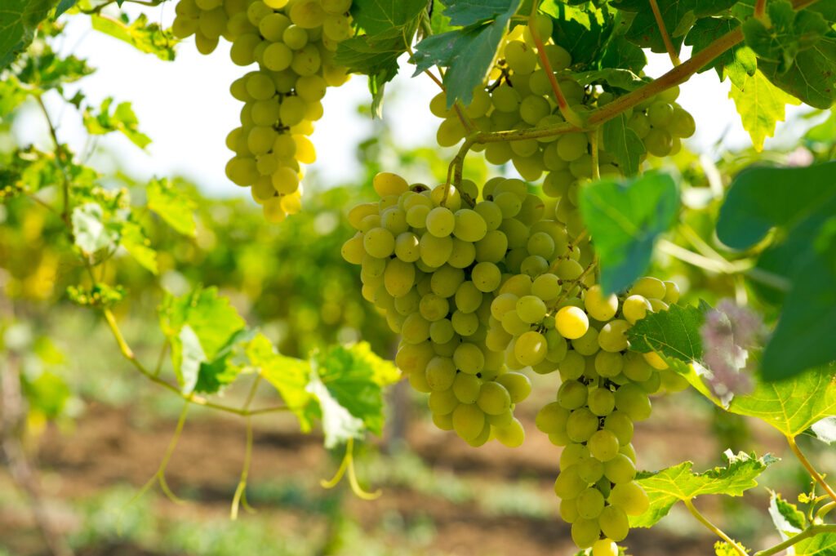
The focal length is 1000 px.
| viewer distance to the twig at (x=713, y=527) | 66 cm |
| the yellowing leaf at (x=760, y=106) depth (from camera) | 72 cm |
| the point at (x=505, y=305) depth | 60 cm |
